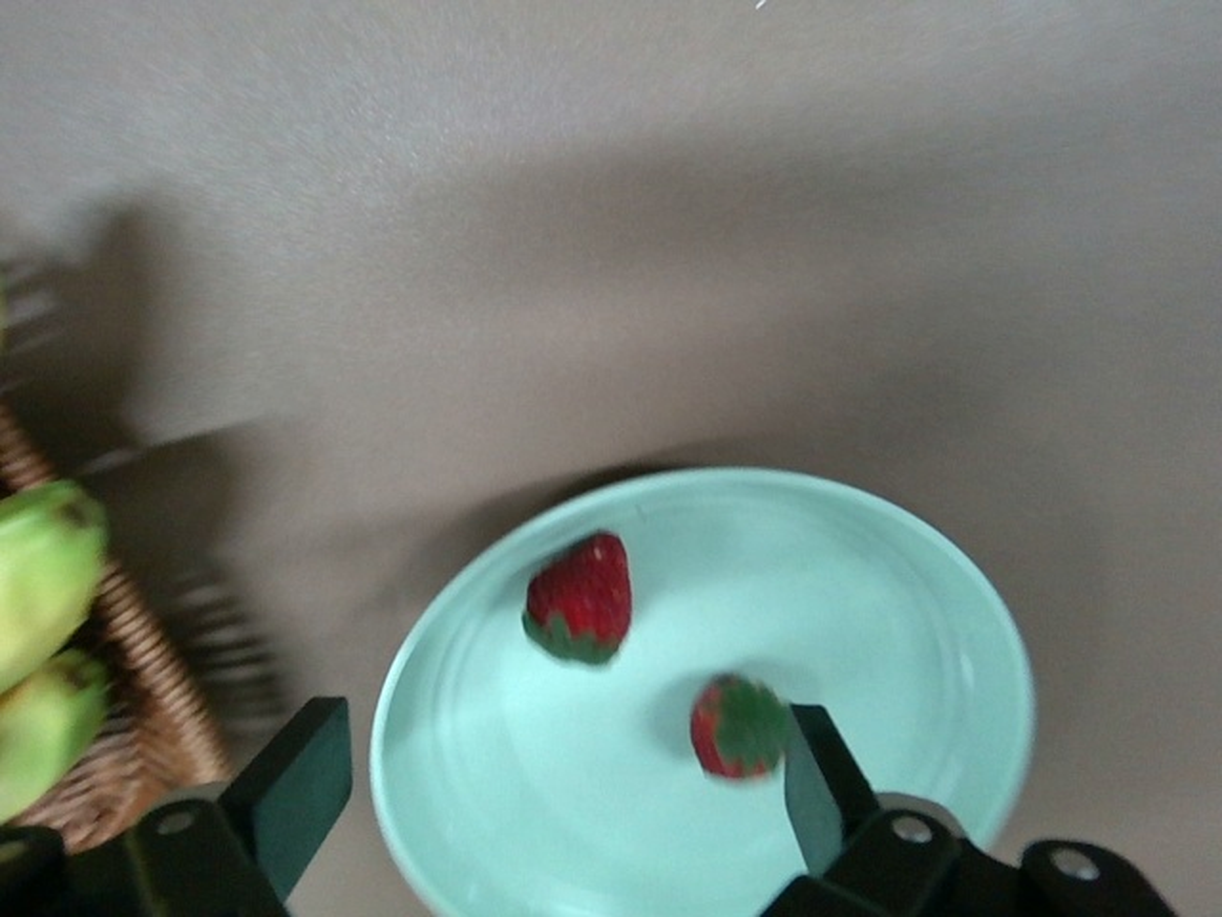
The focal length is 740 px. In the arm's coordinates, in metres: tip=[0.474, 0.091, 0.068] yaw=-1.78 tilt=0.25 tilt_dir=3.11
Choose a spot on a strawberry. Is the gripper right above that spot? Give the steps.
Strawberry: at (579, 600)
Where the gripper would land: (571, 650)
Offset right in the picture ≈ 0.002 m
Offset up in the picture ≈ 0.014 m
Picture right, in the arm's axes = (cos(yaw), sin(yaw)) = (cos(-1.78), sin(-1.78)) = (-0.208, -0.978)
Picture up, in the arm's axes = (-sin(yaw), cos(yaw)) = (0.978, -0.208)
Move = offset right · picture right + offset up · picture up = 0.002 · (-0.208, -0.978) + 0.014 · (0.978, -0.208) = (0.013, -0.005) m
Goal = tip + move = (0.474, 0.091) + (0.013, -0.005) = (0.487, 0.086) m
Length of the move = √(0.013² + (-0.005)²) = 0.014 m
Lined up (within 0.02 m)? 0.014 < 0.02, so yes
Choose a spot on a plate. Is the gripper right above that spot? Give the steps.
Plate: at (541, 784)
Where the gripper would land: (571, 650)
Offset right in the picture ≈ -0.014 m
Offset up in the picture ≈ -0.073 m
Picture right, in the arm's axes = (cos(yaw), sin(yaw)) = (cos(-1.78), sin(-1.78)) = (-0.208, -0.978)
Picture up, in the arm's axes = (-sin(yaw), cos(yaw)) = (0.978, -0.208)
Move = offset right · picture right + offset up · picture up = -0.014 · (-0.208, -0.978) + (-0.073) · (0.978, -0.208) = (-0.068, 0.029) m
Goal = tip + move = (0.474, 0.091) + (-0.068, 0.029) = (0.406, 0.120) m
Length of the move = √((-0.068)² + 0.029²) = 0.074 m
Lined up (within 0.02 m)? 0.074 ≥ 0.02, so no
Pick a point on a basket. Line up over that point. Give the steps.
Basket: at (159, 744)
Where the gripper would land: (571, 650)
Offset right in the picture ≈ -0.124 m
Offset up in the picture ≈ -0.032 m
Picture right, in the arm's axes = (cos(yaw), sin(yaw)) = (cos(-1.78), sin(-1.78)) = (-0.208, -0.978)
Picture up, in the arm's axes = (-sin(yaw), cos(yaw)) = (0.978, -0.208)
Move = offset right · picture right + offset up · picture up = -0.124 · (-0.208, -0.978) + (-0.032) · (0.978, -0.208) = (-0.006, 0.128) m
Goal = tip + move = (0.474, 0.091) + (-0.006, 0.128) = (0.468, 0.219) m
Length of the move = √((-0.006)² + 0.128²) = 0.128 m
Lined up already (within 0.02 m)? 0.128 ≥ 0.02, so no
